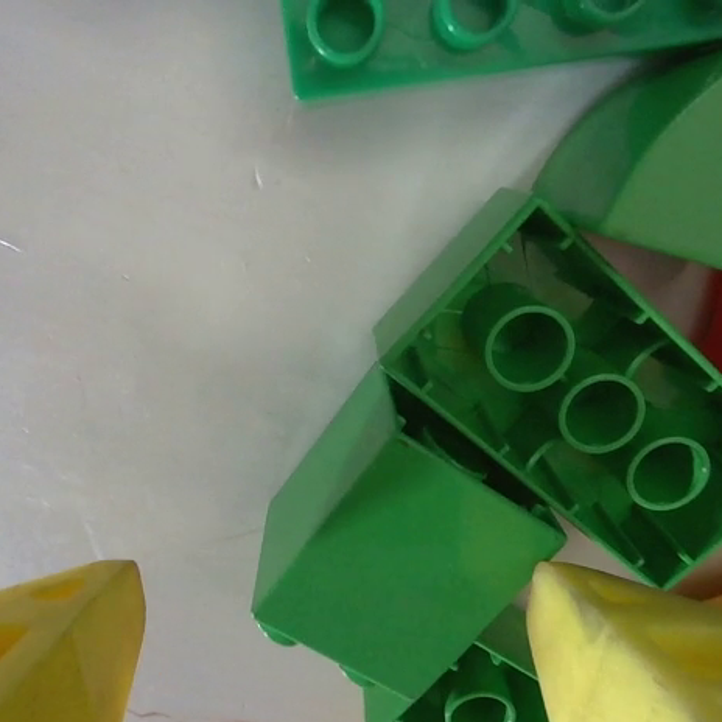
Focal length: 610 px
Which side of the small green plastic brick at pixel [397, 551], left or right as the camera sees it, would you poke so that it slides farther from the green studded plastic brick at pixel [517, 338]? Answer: right
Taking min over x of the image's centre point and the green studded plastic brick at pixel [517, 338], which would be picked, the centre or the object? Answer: the centre
